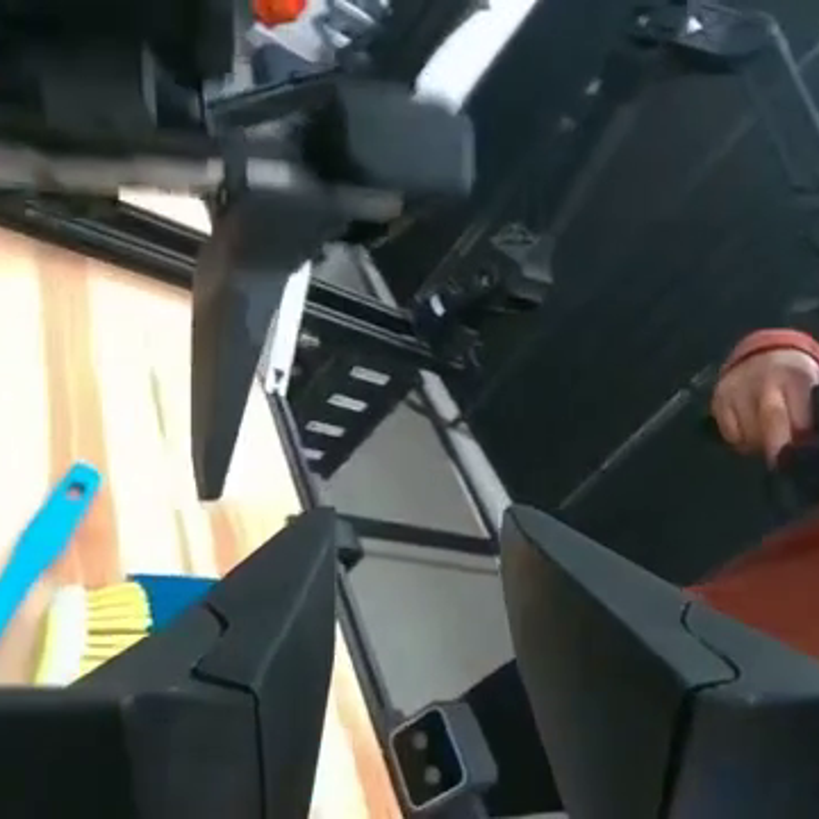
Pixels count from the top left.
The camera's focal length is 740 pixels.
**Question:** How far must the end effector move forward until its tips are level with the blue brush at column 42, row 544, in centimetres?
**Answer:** Around 23.7 centimetres to go.

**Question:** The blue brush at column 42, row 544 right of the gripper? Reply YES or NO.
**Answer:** NO

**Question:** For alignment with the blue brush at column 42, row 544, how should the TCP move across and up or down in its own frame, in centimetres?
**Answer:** It's 17.4 centimetres left and 13.7 centimetres down in the gripper's frame.

